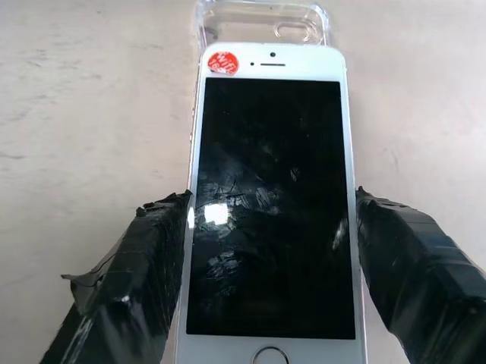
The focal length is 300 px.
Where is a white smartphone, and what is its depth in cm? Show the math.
Location: (272, 296)
Endpoints: (190, 203), (355, 203)
Span in pixels = 355 − 190 = 165 px
Actual span ≈ 5.4 cm
Distance from the camera = focal length × actual span ÷ span in pixels = 300 × 5.4 ÷ 165 = 9.8 cm
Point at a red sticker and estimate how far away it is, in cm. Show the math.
Location: (223, 62)
Endpoints: (208, 59), (237, 65)
Span in pixels = √((237 − 208)² + (65 − 59)²) = 30 px
Actual span ≈ 1.1 cm
Distance from the camera = focal length × actual span ÷ span in pixels = 300 × 1.1 ÷ 30 = 11.0 cm
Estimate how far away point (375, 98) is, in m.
0.128
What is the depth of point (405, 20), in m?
0.139
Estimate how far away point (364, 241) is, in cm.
9.1
